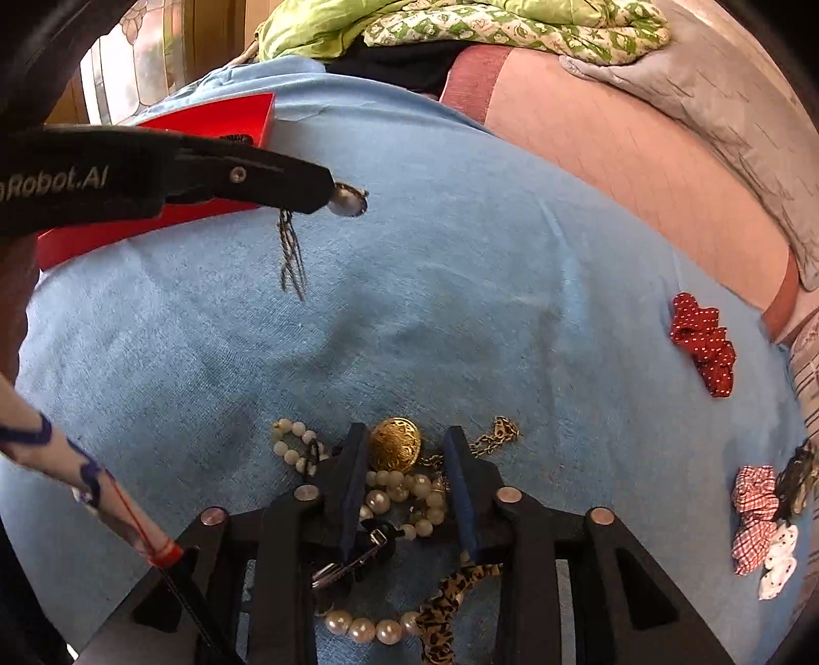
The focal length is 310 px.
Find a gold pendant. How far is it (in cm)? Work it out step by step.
Pixel: (395, 442)
Edges: (393, 470), (397, 417)
Size in the image = √((397 - 393)² + (470 - 417)²) = 53 px
Physical size ≈ 2.1 cm
Depth = focal length · physical size / size in the image = 310 · 2.1 / 53 = 12.3 cm
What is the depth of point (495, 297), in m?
0.18
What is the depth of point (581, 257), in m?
0.22
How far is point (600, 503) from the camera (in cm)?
11.8
